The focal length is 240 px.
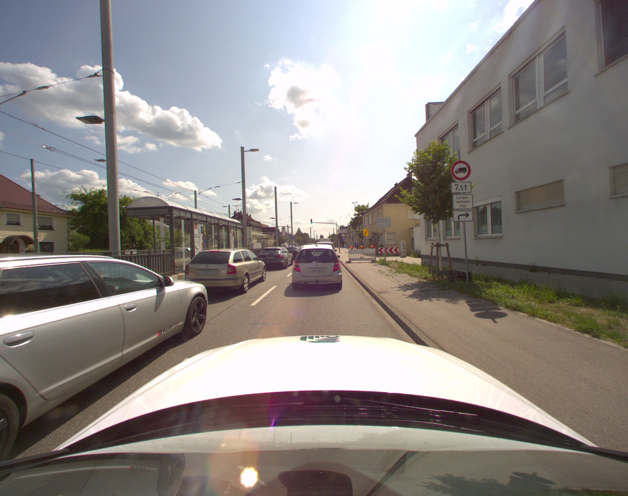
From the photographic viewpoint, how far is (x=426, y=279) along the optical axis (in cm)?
863

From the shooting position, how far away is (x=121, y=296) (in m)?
2.77

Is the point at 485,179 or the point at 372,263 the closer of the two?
the point at 485,179

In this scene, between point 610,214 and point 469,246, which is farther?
point 469,246

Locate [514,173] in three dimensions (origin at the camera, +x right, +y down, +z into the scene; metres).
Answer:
(8.51, -3.13, 10.08)

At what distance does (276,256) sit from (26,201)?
3281 centimetres

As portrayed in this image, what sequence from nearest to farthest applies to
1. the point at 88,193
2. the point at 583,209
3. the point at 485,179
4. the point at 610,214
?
the point at 610,214
the point at 583,209
the point at 485,179
the point at 88,193

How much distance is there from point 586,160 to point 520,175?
2412mm

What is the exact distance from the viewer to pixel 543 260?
896 cm

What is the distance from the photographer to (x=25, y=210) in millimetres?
25930

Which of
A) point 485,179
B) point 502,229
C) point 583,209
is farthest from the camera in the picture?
point 485,179

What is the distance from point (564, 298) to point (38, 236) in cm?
3776

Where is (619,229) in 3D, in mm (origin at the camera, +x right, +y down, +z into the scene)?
(8551, -513, 6641)

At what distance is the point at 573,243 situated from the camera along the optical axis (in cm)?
788

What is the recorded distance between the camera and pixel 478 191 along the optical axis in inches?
489

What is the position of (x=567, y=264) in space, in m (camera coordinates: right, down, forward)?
(8.62, 0.55, 8.13)

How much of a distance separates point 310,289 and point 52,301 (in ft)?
21.0

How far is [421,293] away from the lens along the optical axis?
6603 millimetres

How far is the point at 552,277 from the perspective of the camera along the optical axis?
7717 mm

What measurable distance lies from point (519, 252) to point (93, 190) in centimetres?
4421

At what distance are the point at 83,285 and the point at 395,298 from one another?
19.1 feet

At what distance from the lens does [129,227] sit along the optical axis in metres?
33.8

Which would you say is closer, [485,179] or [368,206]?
[485,179]
